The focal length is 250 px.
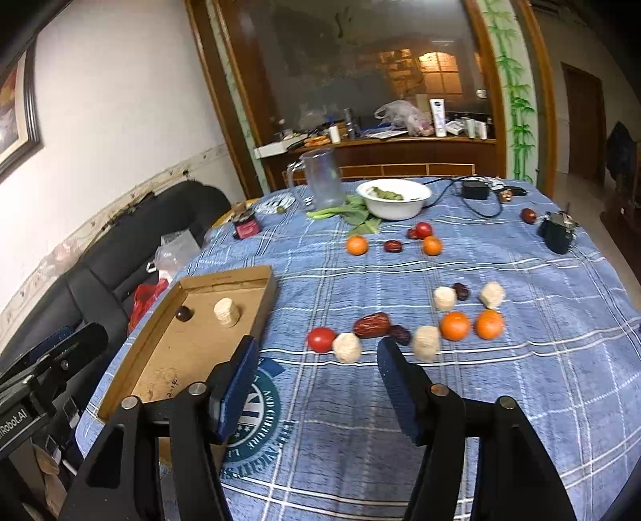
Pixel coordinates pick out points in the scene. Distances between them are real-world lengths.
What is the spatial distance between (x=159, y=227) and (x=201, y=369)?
3.603ft

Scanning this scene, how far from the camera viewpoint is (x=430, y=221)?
1.414ft

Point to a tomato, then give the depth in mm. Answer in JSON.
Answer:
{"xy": [320, 340], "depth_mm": 257}

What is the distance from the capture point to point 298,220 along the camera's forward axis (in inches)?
22.43

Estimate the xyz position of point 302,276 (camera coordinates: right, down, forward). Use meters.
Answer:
(-0.023, 0.000, 0.390)

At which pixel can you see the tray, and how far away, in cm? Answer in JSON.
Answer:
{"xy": [225, 276], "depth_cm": 39.4}

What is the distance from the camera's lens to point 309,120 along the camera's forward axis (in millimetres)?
1178

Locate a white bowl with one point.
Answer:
(394,197)

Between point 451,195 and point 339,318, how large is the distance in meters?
0.434

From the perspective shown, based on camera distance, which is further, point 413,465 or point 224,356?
point 224,356

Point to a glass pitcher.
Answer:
[322, 182]

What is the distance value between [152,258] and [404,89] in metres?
1.428

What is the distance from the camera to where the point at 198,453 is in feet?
0.151

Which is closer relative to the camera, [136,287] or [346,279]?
[346,279]

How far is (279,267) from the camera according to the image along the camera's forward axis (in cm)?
43.1

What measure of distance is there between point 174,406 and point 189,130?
1.789 m

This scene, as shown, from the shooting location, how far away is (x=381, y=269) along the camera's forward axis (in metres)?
0.361

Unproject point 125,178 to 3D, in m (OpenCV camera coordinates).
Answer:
(-1.088, -0.557, 1.004)

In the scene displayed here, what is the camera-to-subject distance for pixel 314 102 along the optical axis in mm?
1079

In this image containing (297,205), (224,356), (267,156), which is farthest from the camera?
(267,156)

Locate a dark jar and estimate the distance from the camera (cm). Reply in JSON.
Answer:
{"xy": [244, 225], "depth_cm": 53.9}

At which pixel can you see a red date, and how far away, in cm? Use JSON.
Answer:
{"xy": [373, 325], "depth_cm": 26.0}

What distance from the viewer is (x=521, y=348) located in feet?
0.627
